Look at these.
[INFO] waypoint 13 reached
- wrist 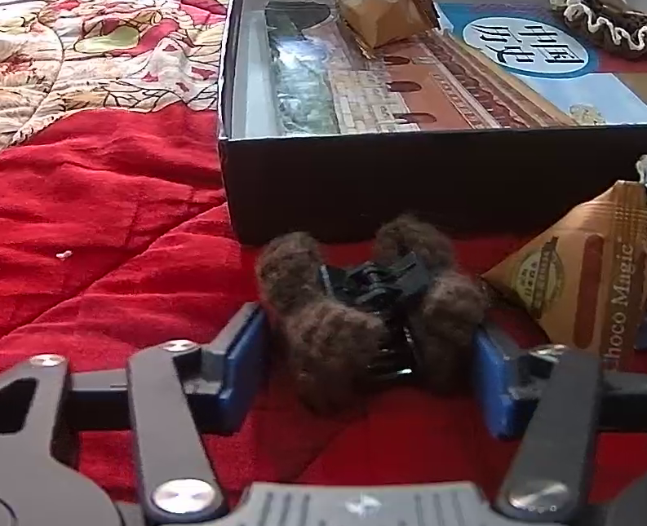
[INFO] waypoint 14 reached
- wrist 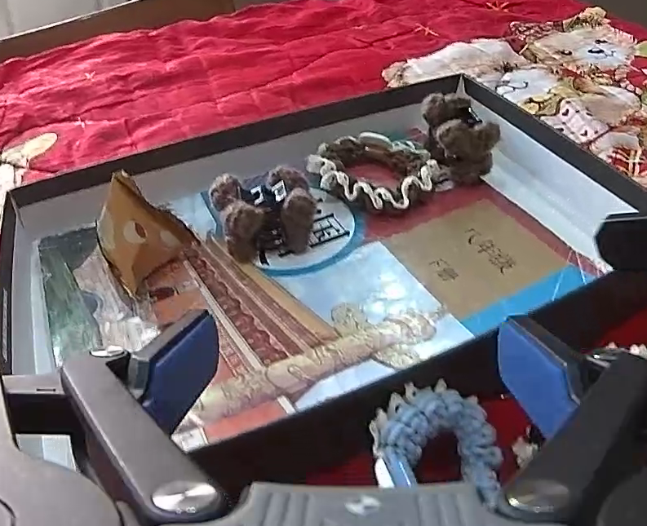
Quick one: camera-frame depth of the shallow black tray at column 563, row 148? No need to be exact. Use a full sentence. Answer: The estimated depth of the shallow black tray at column 563, row 148 from the camera is 34 cm.
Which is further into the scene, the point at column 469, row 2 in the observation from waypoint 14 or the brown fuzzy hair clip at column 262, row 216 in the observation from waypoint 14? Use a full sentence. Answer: Depth comparison of the point at column 469, row 2 in the observation from waypoint 14 and the brown fuzzy hair clip at column 262, row 216 in the observation from waypoint 14: the farther is the point at column 469, row 2 in the observation from waypoint 14.
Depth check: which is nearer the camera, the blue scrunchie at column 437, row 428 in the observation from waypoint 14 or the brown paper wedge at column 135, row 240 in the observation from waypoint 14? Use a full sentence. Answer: Comparing the blue scrunchie at column 437, row 428 in the observation from waypoint 14 and the brown paper wedge at column 135, row 240 in the observation from waypoint 14, the smaller distance from the camera belongs to the blue scrunchie.
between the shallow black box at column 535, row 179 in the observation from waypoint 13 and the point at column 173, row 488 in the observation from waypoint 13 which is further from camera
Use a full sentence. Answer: When the shallow black box at column 535, row 179 in the observation from waypoint 13 and the point at column 173, row 488 in the observation from waypoint 13 are compared by camera distance, the farther is the shallow black box at column 535, row 179 in the observation from waypoint 13.
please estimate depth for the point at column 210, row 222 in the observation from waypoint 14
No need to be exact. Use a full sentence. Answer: The point at column 210, row 222 in the observation from waypoint 14 lies at roughly 35 cm from the camera.
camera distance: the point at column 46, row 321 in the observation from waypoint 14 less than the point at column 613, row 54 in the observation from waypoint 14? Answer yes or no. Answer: Yes
